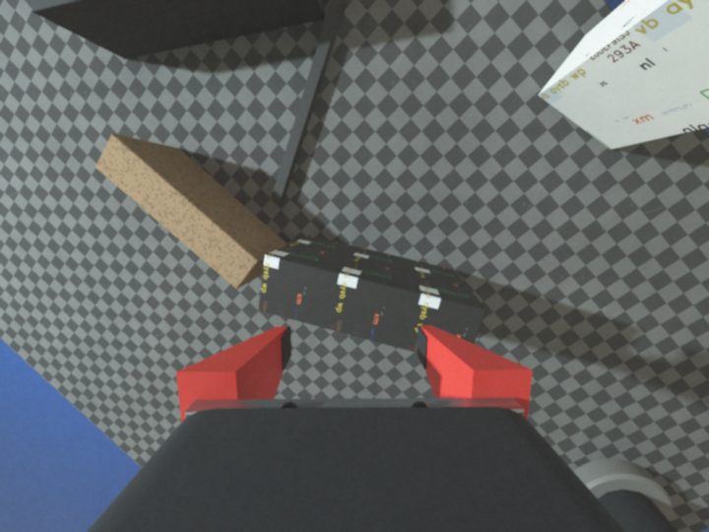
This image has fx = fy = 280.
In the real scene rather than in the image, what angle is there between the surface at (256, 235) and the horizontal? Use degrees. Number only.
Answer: 90
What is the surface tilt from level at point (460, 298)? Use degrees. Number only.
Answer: 90
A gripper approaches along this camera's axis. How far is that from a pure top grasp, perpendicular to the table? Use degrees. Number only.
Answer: 16
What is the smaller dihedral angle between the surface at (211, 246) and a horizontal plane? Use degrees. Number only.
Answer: 0
